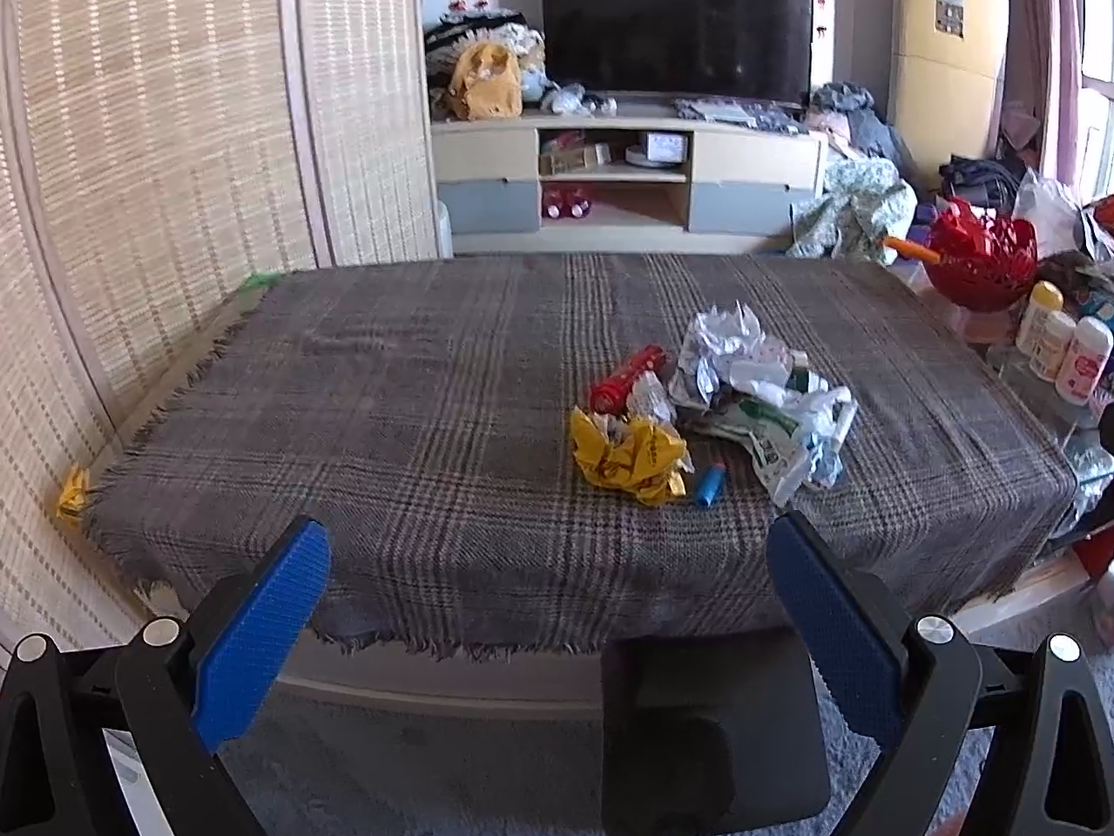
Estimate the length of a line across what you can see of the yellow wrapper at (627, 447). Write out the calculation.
Actual size ≈ 5.1 cm
Endpoints: (622, 489), (632, 419)
Size in pixels = √((632 - 622)² + (489 - 419)²) = 71 px
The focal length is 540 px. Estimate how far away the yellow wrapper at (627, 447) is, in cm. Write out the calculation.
Distance = focal length · actual size / size in pixels = 540 · 5.1 / 71 = 38.8 cm
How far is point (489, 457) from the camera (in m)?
0.43
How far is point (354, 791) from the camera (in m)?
0.47
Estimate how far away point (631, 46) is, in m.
1.76
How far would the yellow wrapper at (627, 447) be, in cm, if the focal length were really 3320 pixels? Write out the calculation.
Distance = focal length · actual size / size in pixels = 3320 · 5.1 / 71 = 238.5 cm
